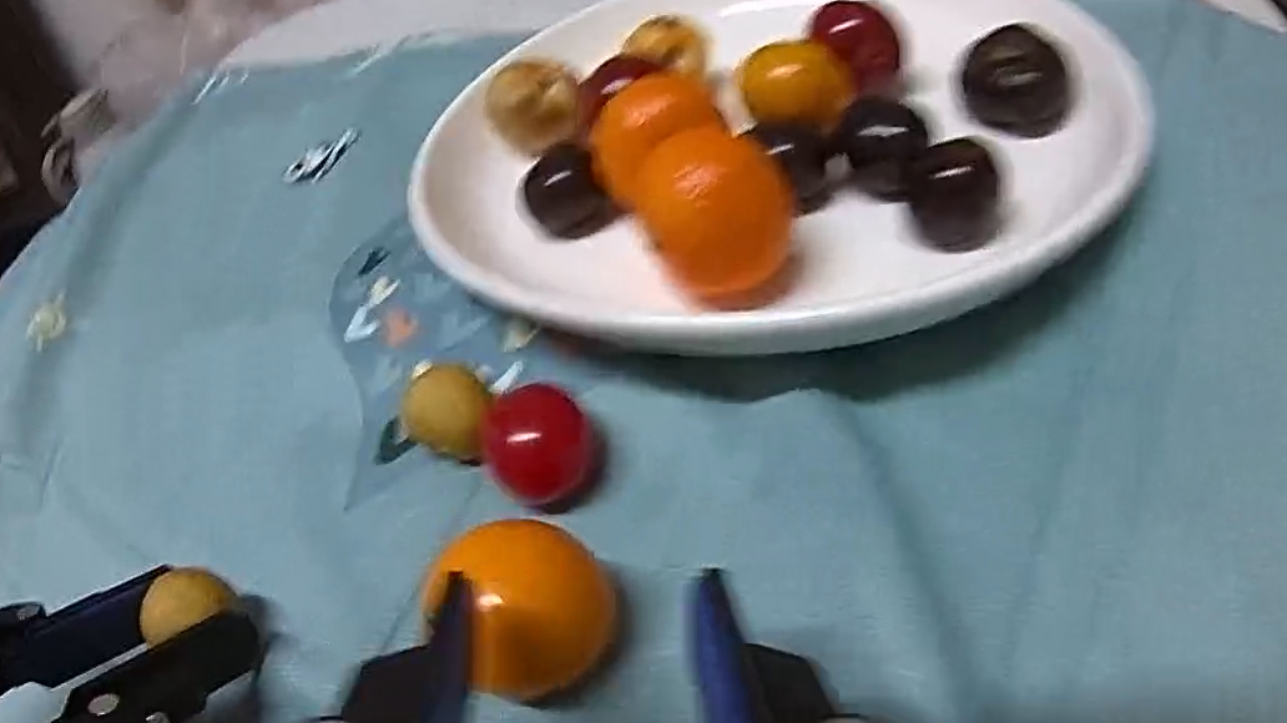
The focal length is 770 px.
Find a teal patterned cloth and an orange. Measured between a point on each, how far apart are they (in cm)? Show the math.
Teal patterned cloth: pixel (1233, 517), depth ~ 11.7 cm
Orange: pixel (540, 590), depth ~ 14.1 cm
Difference across the image ~ 14.5 cm
Depth difference = 14.1 - 11.7 = 2.4 cm
Total distance = sqrt(difference across the image**2 + depth difference**2) = sqrt(14.5**2 + 2.4**2) = 14.7 cm
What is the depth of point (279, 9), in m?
1.14
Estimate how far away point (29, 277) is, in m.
0.44
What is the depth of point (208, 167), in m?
0.44
